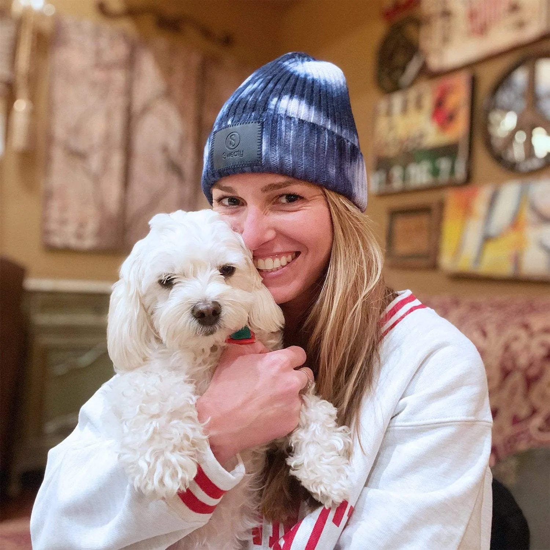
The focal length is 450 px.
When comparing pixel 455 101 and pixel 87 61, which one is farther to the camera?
pixel 87 61

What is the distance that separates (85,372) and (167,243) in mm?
2372

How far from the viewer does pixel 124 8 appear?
353 centimetres

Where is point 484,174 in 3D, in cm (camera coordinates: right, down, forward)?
(122, -58, 263)

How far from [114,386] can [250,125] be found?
673 millimetres

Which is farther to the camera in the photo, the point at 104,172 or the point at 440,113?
the point at 104,172

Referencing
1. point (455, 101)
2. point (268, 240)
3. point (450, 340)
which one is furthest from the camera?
point (455, 101)

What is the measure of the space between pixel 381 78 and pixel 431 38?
17.2 inches

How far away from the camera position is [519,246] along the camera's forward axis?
2.36 metres

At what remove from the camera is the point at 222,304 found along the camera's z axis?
0.98m

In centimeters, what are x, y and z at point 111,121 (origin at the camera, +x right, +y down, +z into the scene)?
(-124, -117, 345)

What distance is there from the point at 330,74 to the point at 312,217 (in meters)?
0.39

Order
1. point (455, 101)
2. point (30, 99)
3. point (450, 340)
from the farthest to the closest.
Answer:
point (30, 99) > point (455, 101) > point (450, 340)

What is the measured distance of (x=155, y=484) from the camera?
0.79 meters

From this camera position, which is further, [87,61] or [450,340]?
[87,61]

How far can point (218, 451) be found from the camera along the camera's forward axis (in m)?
0.89

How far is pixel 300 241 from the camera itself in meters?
1.06

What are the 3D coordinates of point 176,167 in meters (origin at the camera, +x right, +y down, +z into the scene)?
(-0.82, -0.90, 3.76)

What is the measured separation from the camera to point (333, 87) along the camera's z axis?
114 cm

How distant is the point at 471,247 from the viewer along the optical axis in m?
2.60

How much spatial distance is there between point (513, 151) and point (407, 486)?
2.20 meters

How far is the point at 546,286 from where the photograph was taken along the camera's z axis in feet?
7.58

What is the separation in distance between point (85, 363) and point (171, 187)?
5.12ft
